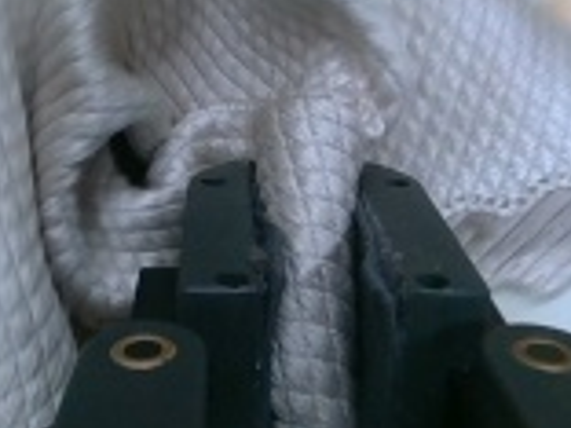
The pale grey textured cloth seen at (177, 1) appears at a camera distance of 0.123 m.
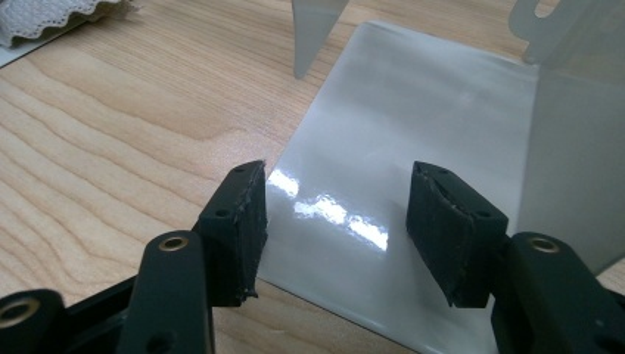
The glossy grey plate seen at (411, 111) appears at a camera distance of 0.136 m.
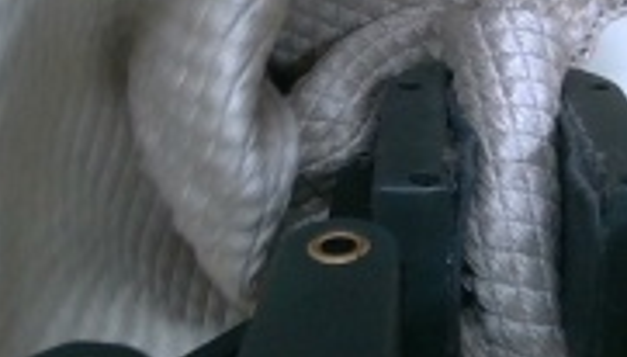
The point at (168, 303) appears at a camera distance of 0.102 m.
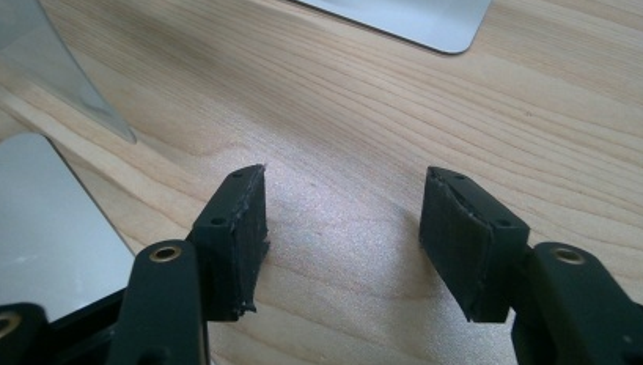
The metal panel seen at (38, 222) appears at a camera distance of 0.108 m.
